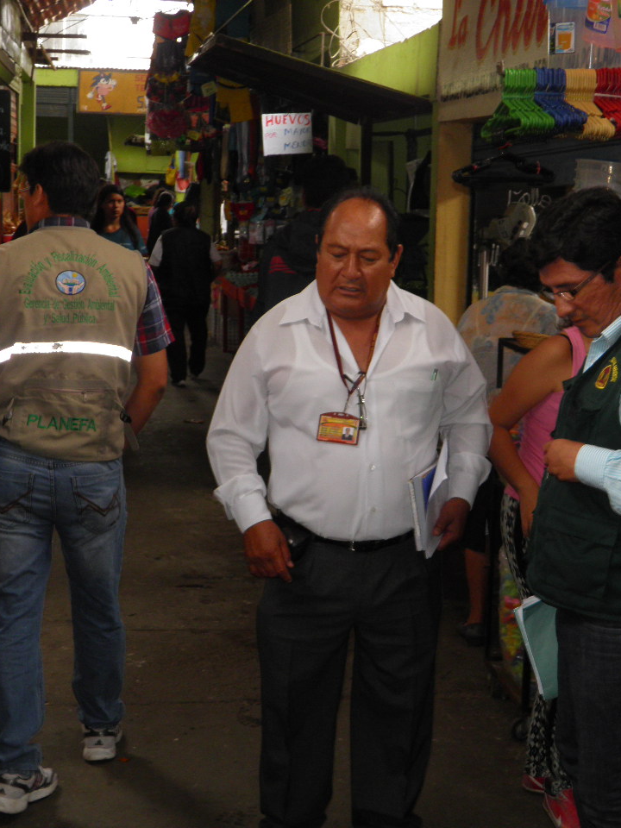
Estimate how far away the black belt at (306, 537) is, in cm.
292.0
